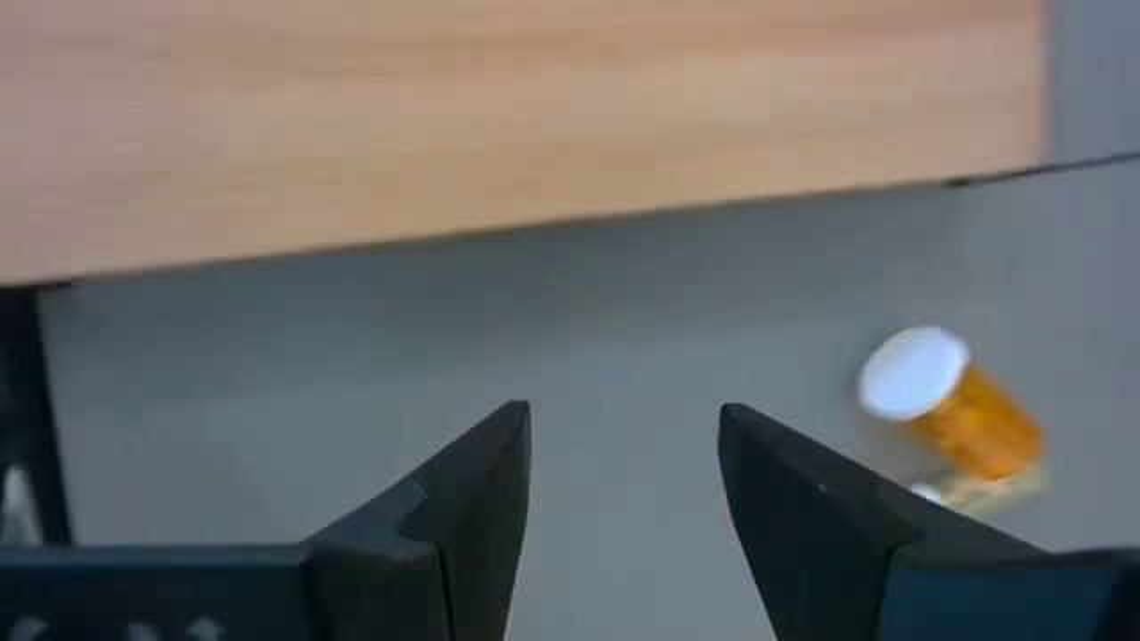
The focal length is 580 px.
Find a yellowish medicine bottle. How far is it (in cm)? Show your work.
Position in the image: (928, 392)
Endpoints: (876, 350), (1039, 456)
Size in pixels = √((1039 − 876)² + (456 − 350)²) = 194 px
Actual size ≈ 8.5 cm
Distance = focal length × actual size ÷ size in pixels = 580 × 8.5 ÷ 194 = 25.4 cm
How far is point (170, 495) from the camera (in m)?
0.248
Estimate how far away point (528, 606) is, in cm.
27.3
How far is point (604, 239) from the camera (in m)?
0.254
